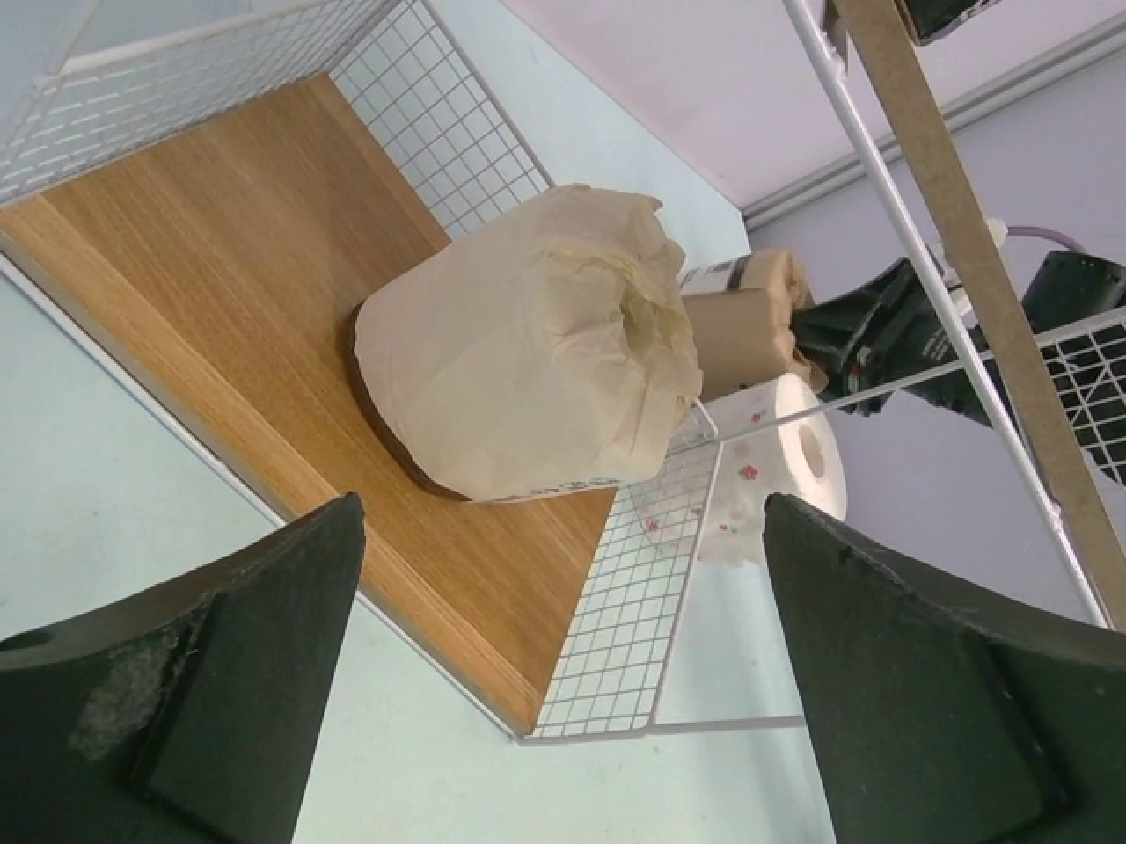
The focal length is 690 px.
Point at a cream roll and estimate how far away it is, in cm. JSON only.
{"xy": [528, 352], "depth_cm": 24.0}
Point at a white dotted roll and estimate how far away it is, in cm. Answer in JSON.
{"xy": [778, 479], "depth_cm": 41.8}
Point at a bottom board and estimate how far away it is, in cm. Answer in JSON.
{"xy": [212, 247], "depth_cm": 26.8}
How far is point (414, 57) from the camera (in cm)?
43.1
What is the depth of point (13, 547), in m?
0.199
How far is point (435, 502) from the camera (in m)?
0.320
